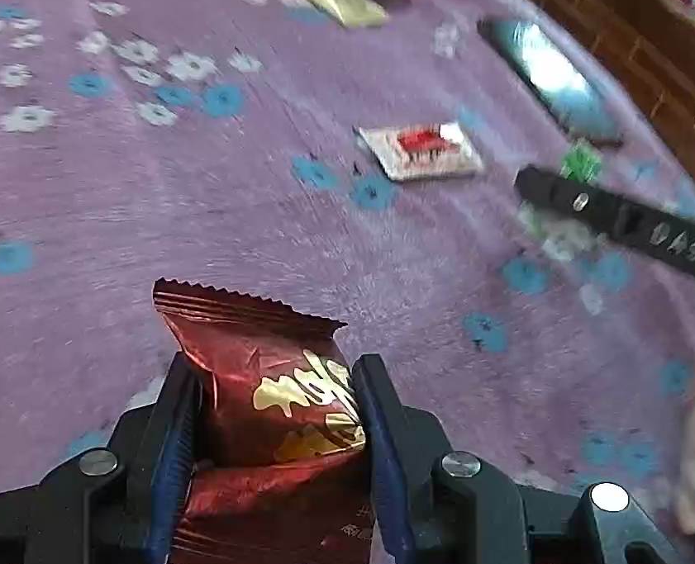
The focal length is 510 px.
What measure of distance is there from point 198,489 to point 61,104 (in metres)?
0.22

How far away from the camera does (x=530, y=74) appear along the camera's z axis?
0.38 meters

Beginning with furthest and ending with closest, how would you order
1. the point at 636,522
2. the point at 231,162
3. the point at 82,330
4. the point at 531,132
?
the point at 531,132, the point at 231,162, the point at 82,330, the point at 636,522

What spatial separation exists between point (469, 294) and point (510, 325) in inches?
0.97

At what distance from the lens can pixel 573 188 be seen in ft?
0.68

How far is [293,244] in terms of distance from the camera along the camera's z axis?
21.8 cm

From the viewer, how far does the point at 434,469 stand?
0.274ft

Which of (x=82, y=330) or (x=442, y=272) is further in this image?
(x=442, y=272)

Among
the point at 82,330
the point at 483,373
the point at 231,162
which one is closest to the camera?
the point at 82,330

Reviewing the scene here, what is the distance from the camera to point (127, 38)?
0.27m

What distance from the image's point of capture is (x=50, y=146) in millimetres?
204

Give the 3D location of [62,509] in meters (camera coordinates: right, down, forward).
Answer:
(-0.041, 0.036, 0.063)

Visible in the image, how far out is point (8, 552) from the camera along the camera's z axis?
0.197 ft

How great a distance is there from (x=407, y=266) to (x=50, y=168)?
0.17 meters

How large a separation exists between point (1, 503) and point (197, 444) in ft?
0.15

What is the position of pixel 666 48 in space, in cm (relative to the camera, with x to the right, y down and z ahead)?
(64.7, -42.9, 77.7)

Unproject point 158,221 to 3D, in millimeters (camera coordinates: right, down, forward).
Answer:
(-79, -25, 202)

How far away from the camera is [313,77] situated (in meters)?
0.30

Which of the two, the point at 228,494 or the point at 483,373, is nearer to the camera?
the point at 228,494

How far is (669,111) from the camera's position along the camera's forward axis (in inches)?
31.87

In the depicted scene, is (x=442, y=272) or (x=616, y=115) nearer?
(x=442, y=272)

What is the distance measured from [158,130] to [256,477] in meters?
0.19

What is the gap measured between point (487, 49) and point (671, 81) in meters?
0.68
